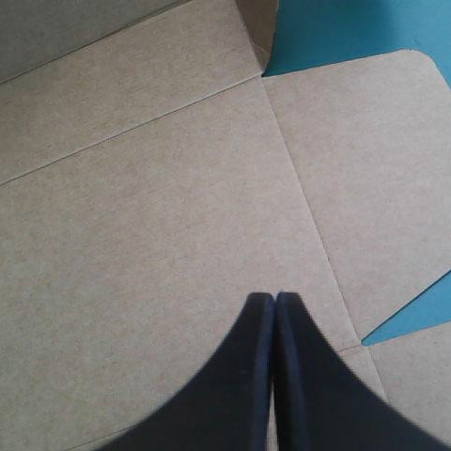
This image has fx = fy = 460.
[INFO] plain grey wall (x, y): Plain grey wall not found
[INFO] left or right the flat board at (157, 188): Left
